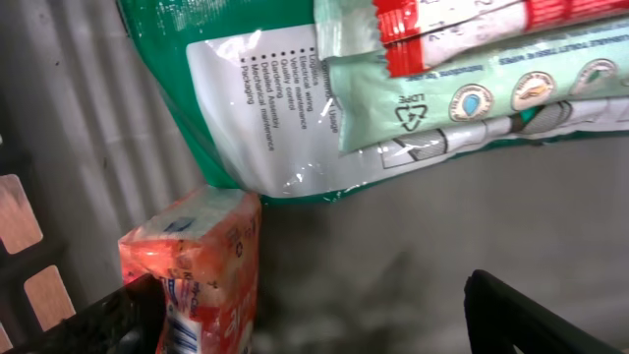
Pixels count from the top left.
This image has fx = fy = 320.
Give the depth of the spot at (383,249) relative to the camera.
5.7 inches.
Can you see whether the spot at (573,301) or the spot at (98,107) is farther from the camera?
The spot at (573,301).
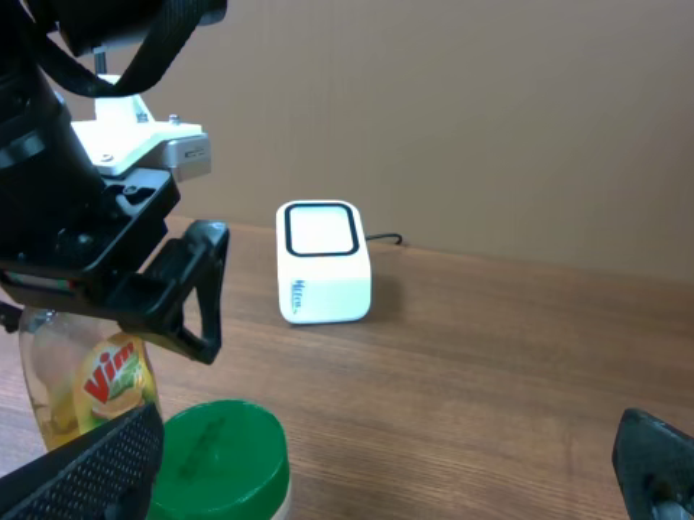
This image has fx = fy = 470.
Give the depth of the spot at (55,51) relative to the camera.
6.7 inches.
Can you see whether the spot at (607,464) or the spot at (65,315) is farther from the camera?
The spot at (607,464).
